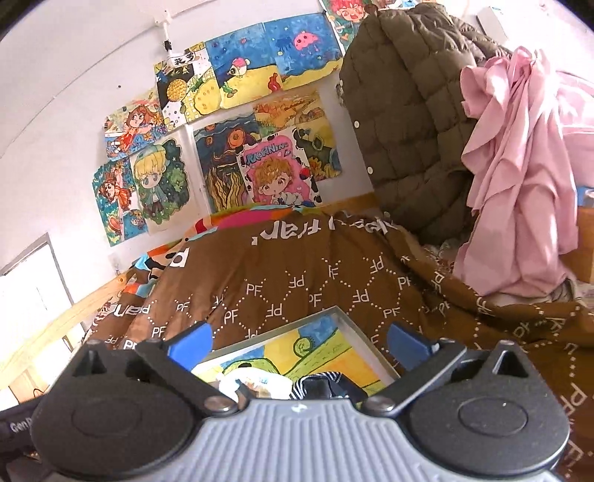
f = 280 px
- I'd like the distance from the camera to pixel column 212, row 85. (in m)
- Roughly 0.911 m
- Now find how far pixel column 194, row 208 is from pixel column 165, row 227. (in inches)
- Roughly 6.3 in
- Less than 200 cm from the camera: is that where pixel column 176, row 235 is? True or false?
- True
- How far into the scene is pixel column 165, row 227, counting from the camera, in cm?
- Roughly 106.5 cm
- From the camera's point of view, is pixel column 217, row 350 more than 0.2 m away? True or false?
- True
